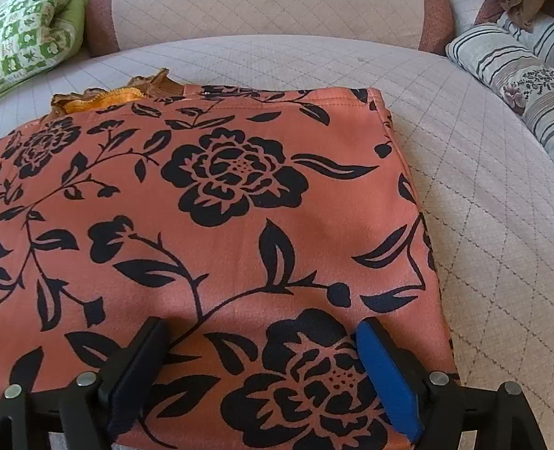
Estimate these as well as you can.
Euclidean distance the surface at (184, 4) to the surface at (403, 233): 525 millimeters
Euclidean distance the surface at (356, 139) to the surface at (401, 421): 157 millimeters
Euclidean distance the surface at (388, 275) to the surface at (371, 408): 57 millimeters
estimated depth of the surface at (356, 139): 175 millimeters
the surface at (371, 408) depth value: 86 millimeters
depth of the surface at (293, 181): 152 millimeters
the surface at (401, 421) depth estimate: 64 millimeters
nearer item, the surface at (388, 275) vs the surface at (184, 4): the surface at (388, 275)
